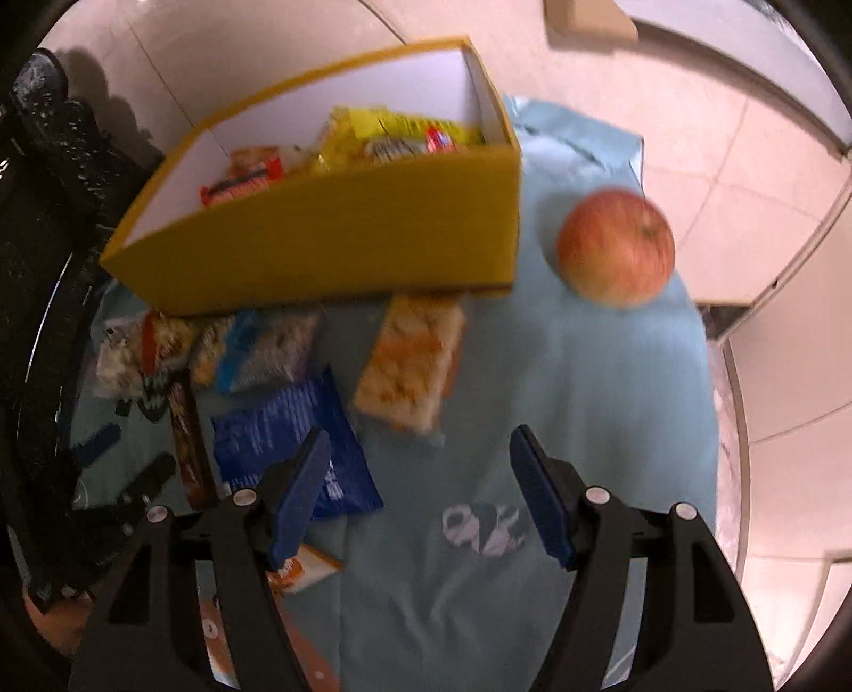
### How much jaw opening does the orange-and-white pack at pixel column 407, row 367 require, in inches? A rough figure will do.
2

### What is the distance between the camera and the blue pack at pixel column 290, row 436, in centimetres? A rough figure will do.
17

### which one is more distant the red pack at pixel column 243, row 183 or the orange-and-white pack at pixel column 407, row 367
red pack

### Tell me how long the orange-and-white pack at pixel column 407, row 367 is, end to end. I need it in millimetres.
80

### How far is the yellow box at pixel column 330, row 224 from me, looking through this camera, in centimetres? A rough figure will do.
15

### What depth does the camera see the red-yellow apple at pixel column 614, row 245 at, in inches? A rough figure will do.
6

